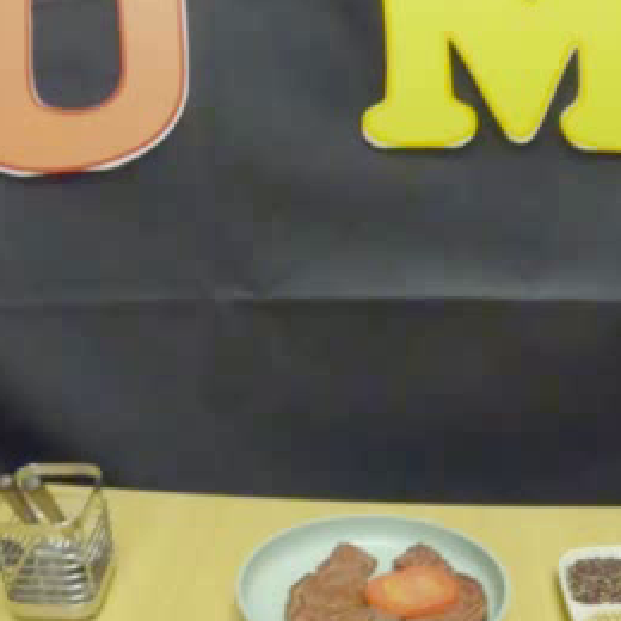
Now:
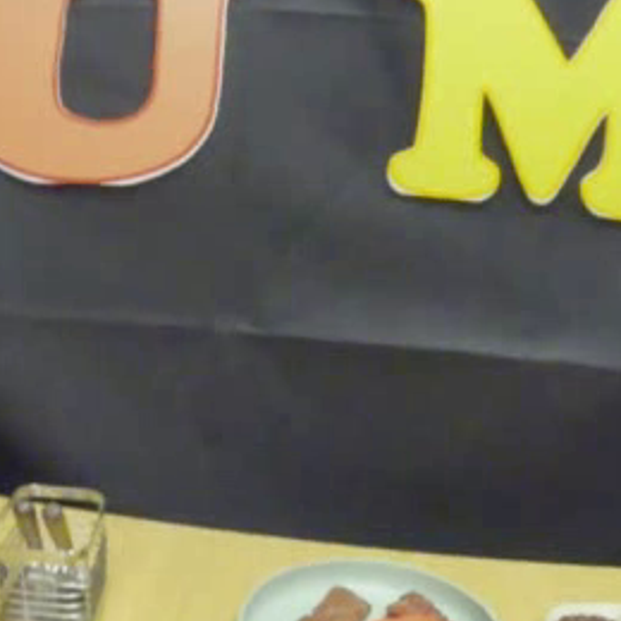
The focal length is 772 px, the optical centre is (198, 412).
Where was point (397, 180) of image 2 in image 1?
[374, 134]
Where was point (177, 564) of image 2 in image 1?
[185, 532]
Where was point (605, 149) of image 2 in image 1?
[580, 82]
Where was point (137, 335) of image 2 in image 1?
[138, 313]
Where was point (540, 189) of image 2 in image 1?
[520, 129]
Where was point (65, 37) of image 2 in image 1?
[33, 33]
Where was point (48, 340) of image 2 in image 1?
[55, 326]
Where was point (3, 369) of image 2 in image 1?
[15, 357]
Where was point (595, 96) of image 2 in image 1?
[562, 31]
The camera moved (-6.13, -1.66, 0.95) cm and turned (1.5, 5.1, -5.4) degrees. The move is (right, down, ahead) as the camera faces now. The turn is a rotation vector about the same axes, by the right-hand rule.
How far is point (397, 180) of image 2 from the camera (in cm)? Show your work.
In image 1: (374, 134)
Lens distortion: too large to triangulate
Depth by eye ≈ 73.1 cm
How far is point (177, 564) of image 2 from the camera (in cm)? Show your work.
In image 1: (185, 532)
Lens distortion: too large to triangulate
Depth by eye ≈ 68.9 cm
